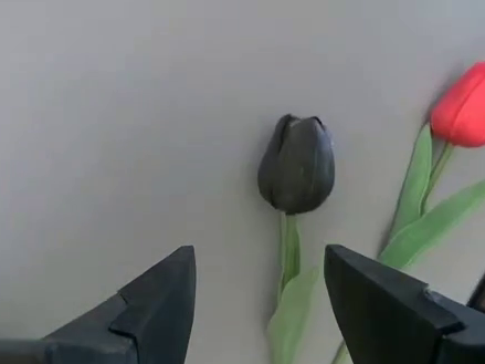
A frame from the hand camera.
how far left or right do the fingers have to go to be in line with the red tulip seen at column 473, row 102
Round it. Answer: Should be 5 in right.
Can you see if the black tulip seen at column 295, row 164 is left of the fingertips? Return a boolean. Answer: false
Given the gripper's current pointing direction, how far ahead of the fingertips is the black tulip seen at column 295, row 164? Round it. Answer: 2 in along the approach axis.
